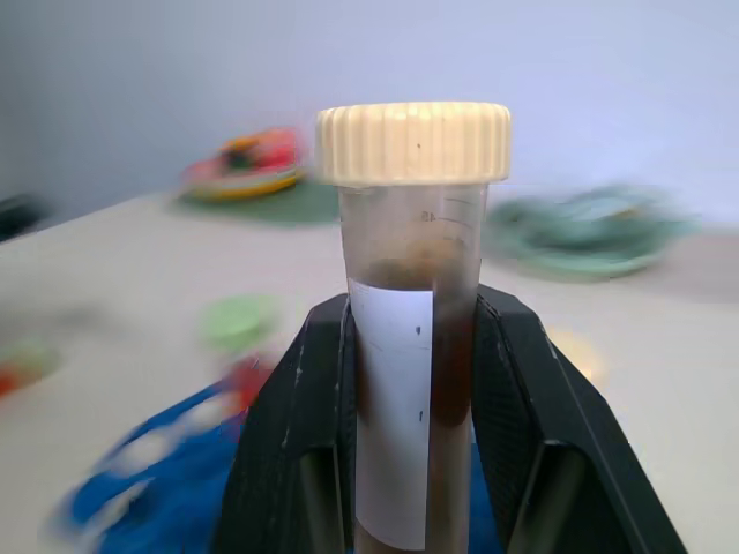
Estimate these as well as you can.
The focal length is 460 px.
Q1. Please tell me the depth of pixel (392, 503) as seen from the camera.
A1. Pixel (392, 503) appears at a camera distance of 87 mm.

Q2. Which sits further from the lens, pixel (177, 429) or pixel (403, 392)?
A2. Out of pixel (403, 392) and pixel (177, 429), the one further from the camera is pixel (177, 429).

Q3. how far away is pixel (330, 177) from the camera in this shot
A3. Relative to the camera, pixel (330, 177) sits at a depth of 76 mm.

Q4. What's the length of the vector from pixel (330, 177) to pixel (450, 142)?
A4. The actual distance between pixel (330, 177) and pixel (450, 142) is close to 20 mm.

